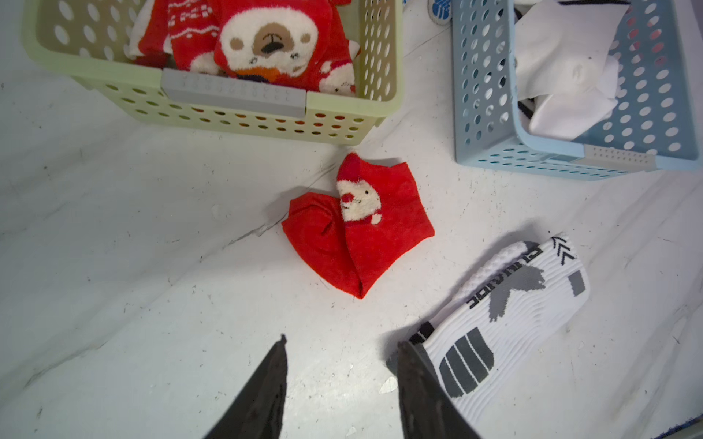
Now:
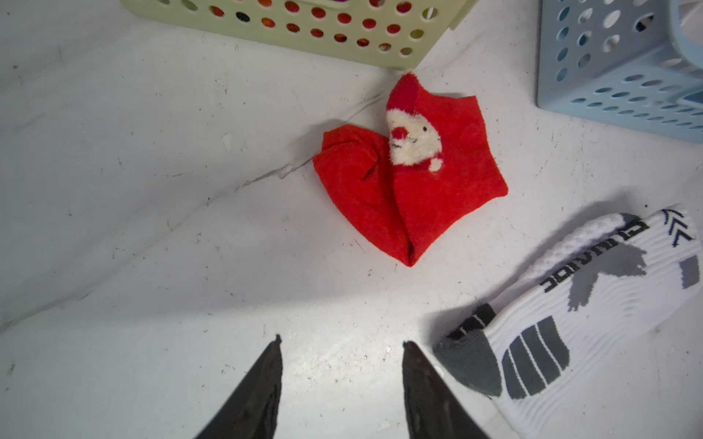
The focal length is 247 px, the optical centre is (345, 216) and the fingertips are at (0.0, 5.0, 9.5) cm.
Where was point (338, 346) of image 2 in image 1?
[310, 368]
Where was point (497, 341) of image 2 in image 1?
[434, 352]
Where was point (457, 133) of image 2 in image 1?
[394, 191]
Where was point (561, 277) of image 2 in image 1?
[482, 296]
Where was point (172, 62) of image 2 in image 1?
[169, 153]
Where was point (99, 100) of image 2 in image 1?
[112, 187]
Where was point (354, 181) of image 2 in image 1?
[314, 236]
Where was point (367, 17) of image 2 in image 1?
[315, 122]
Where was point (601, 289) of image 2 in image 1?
[514, 302]
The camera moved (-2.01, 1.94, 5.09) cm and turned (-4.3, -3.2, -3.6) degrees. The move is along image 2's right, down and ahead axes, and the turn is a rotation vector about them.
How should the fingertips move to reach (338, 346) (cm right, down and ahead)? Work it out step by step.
Same point in image 1: (310, 368)
Lens distortion: small
Without the rotation = (310, 368) rotated by (4.3, 3.2, 3.6) degrees = (317, 341)
Shift in x = 317 − 338 = -21 px
Pixels from centre = 317 − 345 = -28 px
Depth = (focal length × move right − pixels from centre × move ahead) / shift = (247 × (-2.01) − (-28) × 5.09) / (-21) = (-496.47 − (-142.52)) / (-21) = -353.95 / (-21) = 16.9 cm
Right of the camera ≈ -0.5 cm
Down from the camera ≈ 8.3 cm
From the fingertips = (right, down, depth) − fingertips = (-0.5, 8.3, 16.9) − (0.0, 5.0, 9.5) = (-0.5, 3.3, 7.4) cm
If I closed now, would that point be between the fingertips? no
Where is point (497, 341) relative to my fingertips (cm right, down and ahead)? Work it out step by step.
Same point in image 1: (434, 352)
Lens distortion: small
Without the rotation = (434, 352) rotated by (4.3, 3.2, 3.6) degrees = (438, 337)
Shift in x = 438 − 497 = -59 px
Pixels from centre = 438 − 345 = 93 px
Depth = (focal length × move right − pixels from centre × move ahead) / shift = (247 × (-2.01) − 93 × 5.09) / (-59) = (-496.47 − 473.37) / (-59) = -969.84 / (-59) = 16.4 cm
Right of the camera ≈ 10.1 cm
Down from the camera ≈ 7.8 cm
From the fingertips = (right, down, depth) − fingertips = (10.1, 7.8, 16.4) − (0.0, 5.0, 9.5) = (10.1, 2.8, 6.9) cm
If I closed now, would that point be between the fingertips? no
